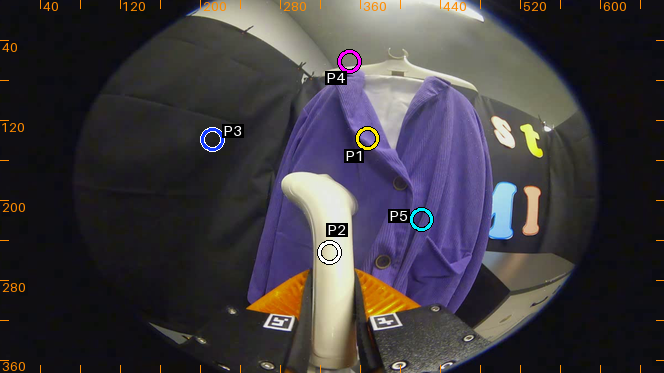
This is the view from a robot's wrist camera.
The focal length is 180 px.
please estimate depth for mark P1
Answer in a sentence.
The scene depth at mark P1 is 23.1cm.
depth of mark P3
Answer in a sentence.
The z-distance from the camera to mark P3 is 58.7cm.
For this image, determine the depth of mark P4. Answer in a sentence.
The estimated depth of mark P4 from the camera is 219.6cm.
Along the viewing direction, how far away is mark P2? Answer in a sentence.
The distance from the camera to mark P2 is 12.3cm.
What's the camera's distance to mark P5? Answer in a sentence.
The camera sees mark P5 at a depth of 19.9cm.
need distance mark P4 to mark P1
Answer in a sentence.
Taking depth into account, mark P4 and mark P1 are 297.8cm apart.
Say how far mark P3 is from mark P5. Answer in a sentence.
The Euclidean distance from mark P3 to mark P5 measures 75.5cm.
